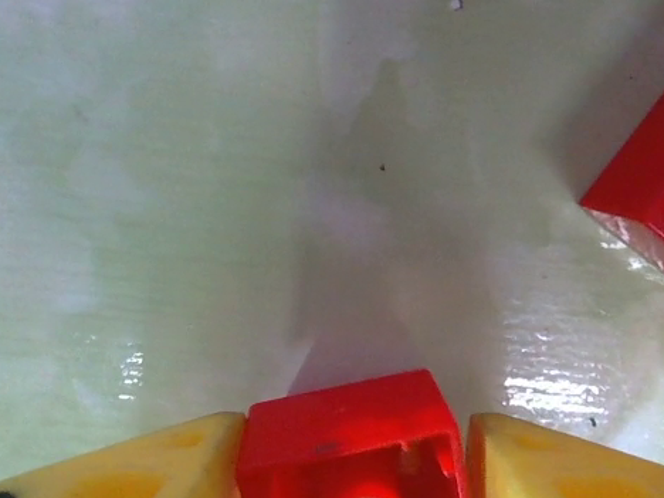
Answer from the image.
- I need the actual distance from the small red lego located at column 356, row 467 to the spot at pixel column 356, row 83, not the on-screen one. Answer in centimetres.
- roughly 5.9 cm
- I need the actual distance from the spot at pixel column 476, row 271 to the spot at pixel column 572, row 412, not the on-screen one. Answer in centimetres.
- roughly 3.4 cm
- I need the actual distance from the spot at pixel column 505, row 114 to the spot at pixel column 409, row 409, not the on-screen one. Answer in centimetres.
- roughly 5.1 cm
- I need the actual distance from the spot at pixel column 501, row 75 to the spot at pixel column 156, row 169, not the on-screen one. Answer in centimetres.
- roughly 5.9 cm
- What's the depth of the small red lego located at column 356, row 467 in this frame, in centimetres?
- Approximately 8.2 cm.
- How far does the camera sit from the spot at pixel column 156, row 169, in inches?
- Its depth is about 3.6 in.
